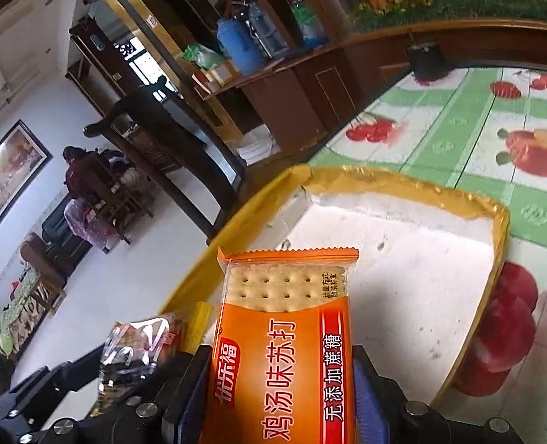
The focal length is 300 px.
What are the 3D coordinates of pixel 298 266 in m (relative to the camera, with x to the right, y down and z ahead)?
(0.011, 0.020, 0.132)

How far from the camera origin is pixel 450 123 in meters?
0.277

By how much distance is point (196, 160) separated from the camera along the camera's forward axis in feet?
3.063

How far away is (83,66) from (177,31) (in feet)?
9.887

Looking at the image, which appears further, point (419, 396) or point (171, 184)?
point (171, 184)

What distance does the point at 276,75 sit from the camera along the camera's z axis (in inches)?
50.97

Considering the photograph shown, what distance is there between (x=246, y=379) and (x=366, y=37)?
4.233 ft

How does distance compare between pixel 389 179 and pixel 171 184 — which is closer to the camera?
pixel 389 179

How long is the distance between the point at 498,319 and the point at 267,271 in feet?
0.426

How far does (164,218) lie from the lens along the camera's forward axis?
2.760 meters

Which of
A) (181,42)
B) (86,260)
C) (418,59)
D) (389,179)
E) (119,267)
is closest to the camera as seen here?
(389,179)

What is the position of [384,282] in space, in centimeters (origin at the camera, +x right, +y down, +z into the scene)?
(7.2, 3.7, 18.1)

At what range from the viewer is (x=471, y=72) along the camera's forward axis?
344 millimetres

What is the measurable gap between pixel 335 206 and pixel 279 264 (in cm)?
13.2

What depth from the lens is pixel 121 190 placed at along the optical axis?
2.805 m

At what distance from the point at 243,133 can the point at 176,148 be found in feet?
3.985

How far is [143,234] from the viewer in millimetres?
2807

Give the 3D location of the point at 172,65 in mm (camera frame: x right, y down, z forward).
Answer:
(-706, -1143, 1833)

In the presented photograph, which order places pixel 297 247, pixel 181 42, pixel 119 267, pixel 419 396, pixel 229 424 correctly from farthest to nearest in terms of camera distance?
1. pixel 119 267
2. pixel 181 42
3. pixel 297 247
4. pixel 419 396
5. pixel 229 424

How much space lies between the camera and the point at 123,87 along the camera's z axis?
9.784 ft

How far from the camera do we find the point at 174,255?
209.9cm

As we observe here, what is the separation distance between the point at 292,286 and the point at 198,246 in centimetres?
193.4

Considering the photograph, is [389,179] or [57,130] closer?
[389,179]
